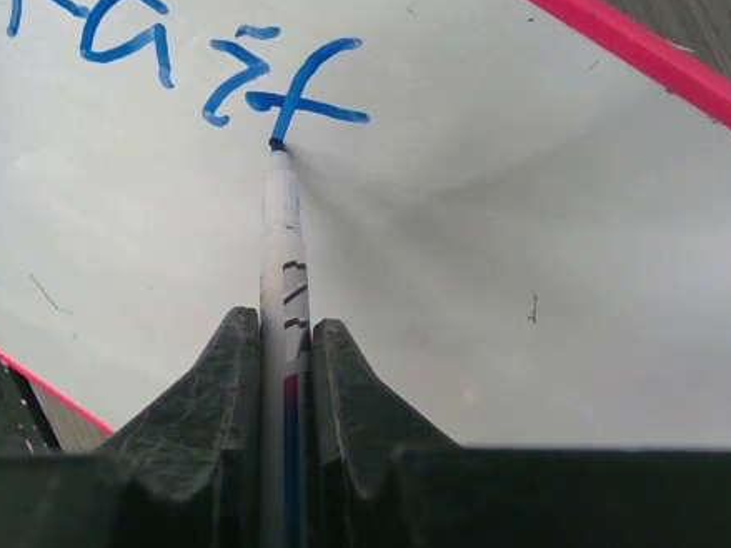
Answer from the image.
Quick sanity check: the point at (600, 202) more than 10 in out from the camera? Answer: no
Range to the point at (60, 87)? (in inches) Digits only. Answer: 8
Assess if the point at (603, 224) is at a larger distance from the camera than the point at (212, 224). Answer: no
